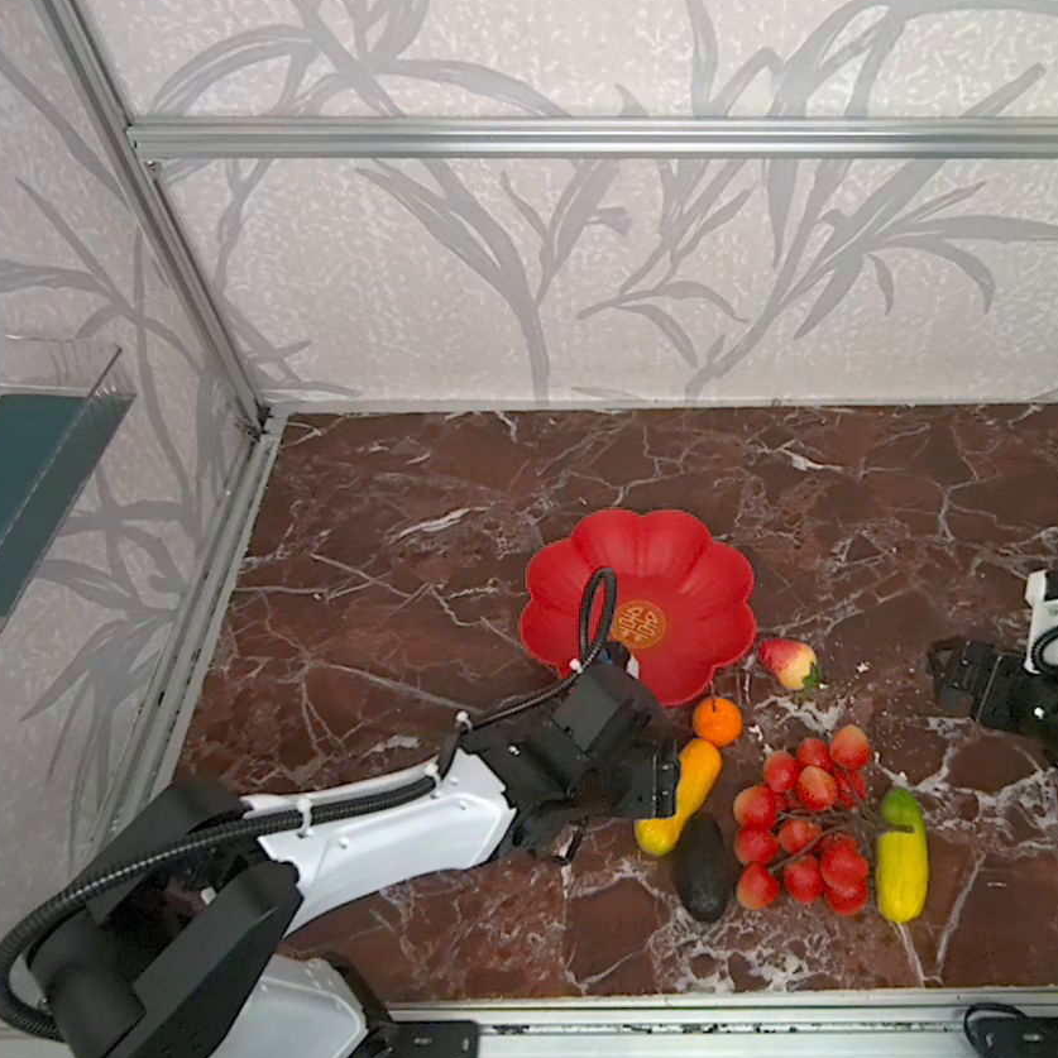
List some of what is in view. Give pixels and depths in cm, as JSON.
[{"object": "red fake peach", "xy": [795, 664], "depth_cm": 94.9}]
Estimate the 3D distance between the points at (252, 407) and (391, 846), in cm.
87.0
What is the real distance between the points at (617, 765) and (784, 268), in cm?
65.7
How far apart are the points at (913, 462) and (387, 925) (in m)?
0.796
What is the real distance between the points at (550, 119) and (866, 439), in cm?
55.7
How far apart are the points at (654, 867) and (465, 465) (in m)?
0.557
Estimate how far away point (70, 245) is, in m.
0.903
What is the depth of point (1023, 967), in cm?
81.2
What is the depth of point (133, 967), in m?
0.440
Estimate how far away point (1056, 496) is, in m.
1.157
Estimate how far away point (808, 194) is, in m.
1.049
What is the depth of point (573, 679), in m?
0.698
